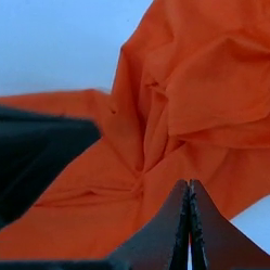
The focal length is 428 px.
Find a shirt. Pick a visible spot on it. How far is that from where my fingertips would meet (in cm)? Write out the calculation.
Where the fingertips would meet: at (190, 179), depth ≈ 14.9 cm
Shirt: at (263, 67), depth ≈ 37.0 cm
Ahead = object depth - fingertip depth = 37.0 - 14.9 = 22.1 cm
Right of the fingertips ≈ 6.1 cm
Down from the fingertips ≈ -7.0 cm
Straight-line distance = √(ahead² + right² + down²) = √(22.1² + 6.1² + (-7.0)²) = 24.0 cm
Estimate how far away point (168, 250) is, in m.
0.086
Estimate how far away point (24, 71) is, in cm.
48.2
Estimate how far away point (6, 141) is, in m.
0.214
